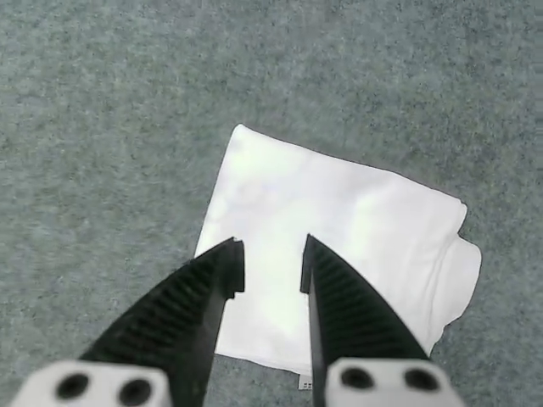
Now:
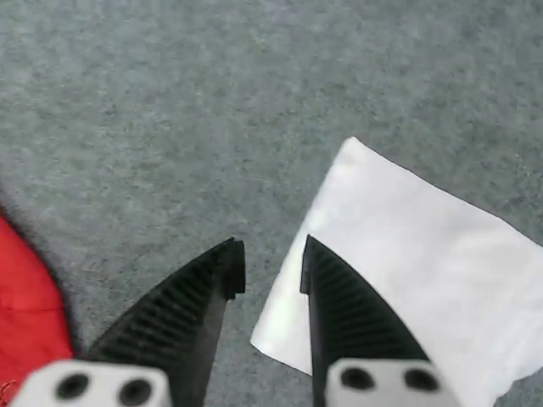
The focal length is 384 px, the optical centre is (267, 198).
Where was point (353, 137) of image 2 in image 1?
[240, 125]
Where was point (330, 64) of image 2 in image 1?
[208, 62]
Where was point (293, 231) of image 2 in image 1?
[204, 223]
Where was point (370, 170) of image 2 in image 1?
[264, 152]
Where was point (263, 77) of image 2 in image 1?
[147, 86]
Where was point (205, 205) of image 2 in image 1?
[114, 215]
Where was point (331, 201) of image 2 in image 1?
[234, 188]
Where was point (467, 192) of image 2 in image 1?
[363, 156]
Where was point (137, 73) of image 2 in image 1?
[27, 104]
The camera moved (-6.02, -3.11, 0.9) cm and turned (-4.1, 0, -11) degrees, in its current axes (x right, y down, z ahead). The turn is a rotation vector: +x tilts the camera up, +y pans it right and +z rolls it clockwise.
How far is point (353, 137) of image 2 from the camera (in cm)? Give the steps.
Same point in image 1: (240, 125)
Lens distortion: small
Corrected for the turn = (240, 125) rotated by (4.1, 0, 11) degrees = (257, 92)
Disparity in x = 257 - 353 = -96 px
Pixels from centre = 257 - 267 = -10 px
Depth = (focal length * move right - pixels from centre * move ahead) / disparity = (384 * (-6.02) - (-10) * 0.9) / (-96) = (-2311.68 - (-9)) / (-96) = -2302.68 / (-96) = 24.0 cm
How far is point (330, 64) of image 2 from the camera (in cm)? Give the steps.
Same point in image 1: (208, 62)
Lens distortion: small
Corrected for the turn = (208, 62) rotated by (4.1, 0, 11) degrees = (237, 21)
Disparity in x = 237 - 330 = -93 px
Pixels from centre = 237 - 267 = -30 px
Depth = (focal length * move right - pixels from centre * move ahead) / disparity = (384 * (-6.02) - (-30) * 0.9) / (-93) = (-2311.68 - (-27)) / (-93) = -2284.68 / (-93) = 24.6 cm
